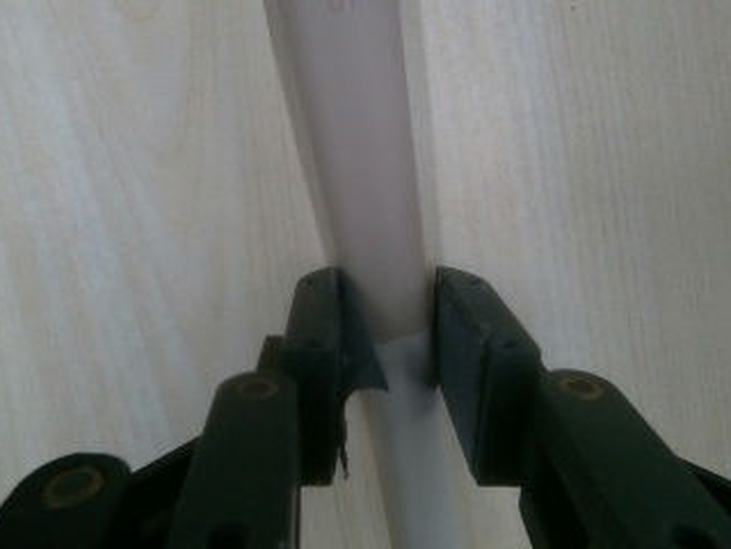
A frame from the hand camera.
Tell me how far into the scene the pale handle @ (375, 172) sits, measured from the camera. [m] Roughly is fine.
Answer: 0.09 m
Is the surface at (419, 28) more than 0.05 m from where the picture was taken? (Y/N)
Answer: Y
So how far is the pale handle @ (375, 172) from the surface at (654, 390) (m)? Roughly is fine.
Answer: 0.09 m
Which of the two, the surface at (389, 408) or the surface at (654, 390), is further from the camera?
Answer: the surface at (654, 390)
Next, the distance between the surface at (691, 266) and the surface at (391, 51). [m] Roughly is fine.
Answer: 0.09 m
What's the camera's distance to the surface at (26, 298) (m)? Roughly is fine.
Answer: 0.11 m
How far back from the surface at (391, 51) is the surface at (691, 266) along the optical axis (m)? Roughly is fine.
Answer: 0.02 m
